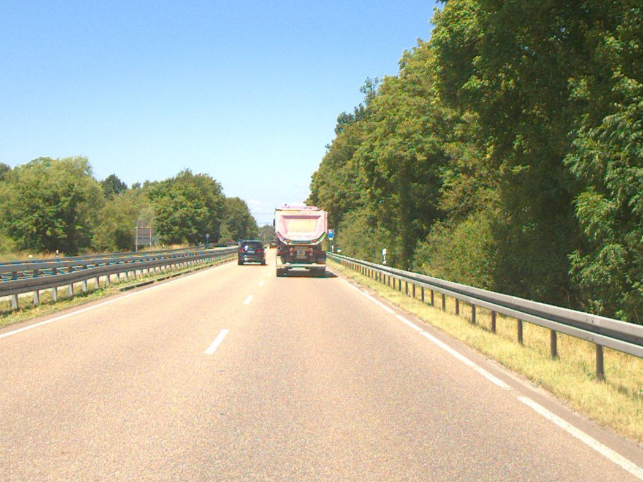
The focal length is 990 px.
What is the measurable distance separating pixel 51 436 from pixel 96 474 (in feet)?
5.03

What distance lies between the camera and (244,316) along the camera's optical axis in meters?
21.4

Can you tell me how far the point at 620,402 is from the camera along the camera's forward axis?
9.39m

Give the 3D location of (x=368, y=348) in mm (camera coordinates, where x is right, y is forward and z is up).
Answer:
(724, 15288, -1574)

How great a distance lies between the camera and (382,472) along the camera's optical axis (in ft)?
22.5

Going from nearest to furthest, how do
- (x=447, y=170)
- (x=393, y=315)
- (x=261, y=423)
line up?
(x=261, y=423) → (x=393, y=315) → (x=447, y=170)

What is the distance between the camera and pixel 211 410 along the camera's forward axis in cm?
925

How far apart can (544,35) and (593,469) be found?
18759 mm

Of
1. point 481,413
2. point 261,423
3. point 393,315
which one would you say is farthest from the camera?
point 393,315

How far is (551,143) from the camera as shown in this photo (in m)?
22.3

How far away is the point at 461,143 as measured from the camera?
46.7 m

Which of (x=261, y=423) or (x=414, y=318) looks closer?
(x=261, y=423)

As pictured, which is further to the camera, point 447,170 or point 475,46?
point 447,170

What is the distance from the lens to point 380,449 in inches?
300

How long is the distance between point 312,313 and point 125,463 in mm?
15291

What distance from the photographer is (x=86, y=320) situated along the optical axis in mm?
19942

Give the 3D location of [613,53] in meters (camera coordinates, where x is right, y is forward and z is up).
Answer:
(5.40, 18.34, 3.30)

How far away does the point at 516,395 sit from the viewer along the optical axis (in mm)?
10493

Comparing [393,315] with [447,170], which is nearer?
[393,315]

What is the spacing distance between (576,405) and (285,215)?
3751cm

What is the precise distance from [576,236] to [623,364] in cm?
1053

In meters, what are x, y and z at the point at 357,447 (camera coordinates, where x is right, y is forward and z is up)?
(0.28, 7.71, -1.53)

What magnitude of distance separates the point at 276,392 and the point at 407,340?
20.3 feet
